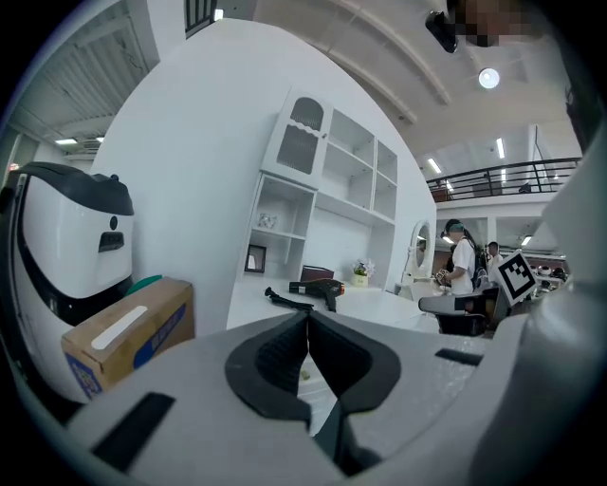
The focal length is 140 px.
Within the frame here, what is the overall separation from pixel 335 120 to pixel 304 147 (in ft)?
1.581

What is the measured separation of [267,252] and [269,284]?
253 millimetres

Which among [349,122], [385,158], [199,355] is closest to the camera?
[199,355]

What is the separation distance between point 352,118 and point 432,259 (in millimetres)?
2369

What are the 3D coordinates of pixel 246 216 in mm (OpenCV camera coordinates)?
(-339, -148, 792)

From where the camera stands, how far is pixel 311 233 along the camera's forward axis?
986 mm

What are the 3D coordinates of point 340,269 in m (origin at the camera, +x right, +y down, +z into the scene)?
(0.277, 0.209, 1.090)

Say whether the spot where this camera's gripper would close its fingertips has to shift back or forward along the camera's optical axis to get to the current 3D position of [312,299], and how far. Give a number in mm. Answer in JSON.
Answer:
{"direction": "forward", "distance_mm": 466}

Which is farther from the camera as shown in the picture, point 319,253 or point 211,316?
point 319,253

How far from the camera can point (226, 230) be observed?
751 millimetres

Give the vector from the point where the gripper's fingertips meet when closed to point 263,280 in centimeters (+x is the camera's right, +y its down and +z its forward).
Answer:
(-21.3, 13.6, 57.6)

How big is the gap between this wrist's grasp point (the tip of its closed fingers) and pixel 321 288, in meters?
0.501

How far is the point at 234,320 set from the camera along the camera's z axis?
1.035ft

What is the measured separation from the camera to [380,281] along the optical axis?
3.318 feet

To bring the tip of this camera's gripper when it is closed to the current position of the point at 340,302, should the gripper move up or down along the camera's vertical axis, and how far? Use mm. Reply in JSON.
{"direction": "down", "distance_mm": 213}

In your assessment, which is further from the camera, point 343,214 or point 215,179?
point 343,214

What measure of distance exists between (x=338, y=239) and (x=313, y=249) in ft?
0.723

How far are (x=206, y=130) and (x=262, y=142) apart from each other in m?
0.374

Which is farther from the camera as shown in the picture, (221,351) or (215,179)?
(215,179)

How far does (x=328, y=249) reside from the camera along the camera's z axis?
104.3 centimetres

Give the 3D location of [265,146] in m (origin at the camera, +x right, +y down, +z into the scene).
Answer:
(-0.254, -0.619, 0.808)

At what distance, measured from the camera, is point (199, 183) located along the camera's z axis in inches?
26.67

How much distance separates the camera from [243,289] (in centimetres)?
51.3

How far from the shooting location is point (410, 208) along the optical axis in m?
1.512

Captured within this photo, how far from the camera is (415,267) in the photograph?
1503 millimetres

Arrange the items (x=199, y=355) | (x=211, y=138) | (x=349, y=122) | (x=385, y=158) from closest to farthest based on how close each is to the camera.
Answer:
1. (x=199, y=355)
2. (x=211, y=138)
3. (x=349, y=122)
4. (x=385, y=158)

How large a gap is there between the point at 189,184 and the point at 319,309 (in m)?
0.923
